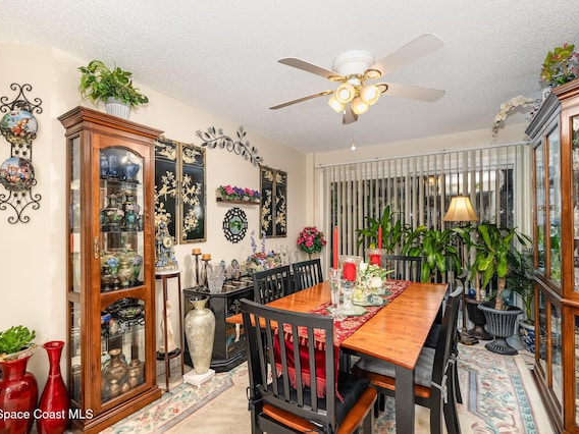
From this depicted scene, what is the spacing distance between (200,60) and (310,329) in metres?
2.07

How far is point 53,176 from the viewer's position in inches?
81.0

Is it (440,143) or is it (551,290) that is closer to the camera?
(551,290)

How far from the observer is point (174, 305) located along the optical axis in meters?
2.93

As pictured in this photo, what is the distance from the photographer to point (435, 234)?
380 centimetres

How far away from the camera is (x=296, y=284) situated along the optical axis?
8.61ft

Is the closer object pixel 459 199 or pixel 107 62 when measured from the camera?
pixel 107 62

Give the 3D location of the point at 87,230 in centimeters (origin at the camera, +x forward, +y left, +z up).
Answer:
(193, 133, -9)

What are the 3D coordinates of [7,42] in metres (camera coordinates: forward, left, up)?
(1.97, 1.90, 1.18)

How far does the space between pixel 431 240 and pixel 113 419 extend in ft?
11.9

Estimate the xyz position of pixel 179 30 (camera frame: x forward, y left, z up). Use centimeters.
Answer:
(188, 70, 118)

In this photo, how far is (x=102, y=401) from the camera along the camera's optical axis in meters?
1.98

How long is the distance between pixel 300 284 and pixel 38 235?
2.00m

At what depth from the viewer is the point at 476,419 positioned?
2148 mm

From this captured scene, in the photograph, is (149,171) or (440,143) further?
(440,143)

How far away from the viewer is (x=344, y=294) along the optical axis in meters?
2.01

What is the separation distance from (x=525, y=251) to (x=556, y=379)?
5.85 ft

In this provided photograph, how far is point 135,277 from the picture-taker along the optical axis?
2226 millimetres

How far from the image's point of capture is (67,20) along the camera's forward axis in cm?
177

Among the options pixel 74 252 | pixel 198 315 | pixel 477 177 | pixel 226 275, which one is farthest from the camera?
pixel 477 177

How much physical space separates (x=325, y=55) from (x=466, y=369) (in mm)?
3032

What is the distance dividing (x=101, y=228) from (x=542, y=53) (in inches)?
133

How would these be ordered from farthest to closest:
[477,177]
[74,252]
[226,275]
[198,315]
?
1. [477,177]
2. [226,275]
3. [198,315]
4. [74,252]
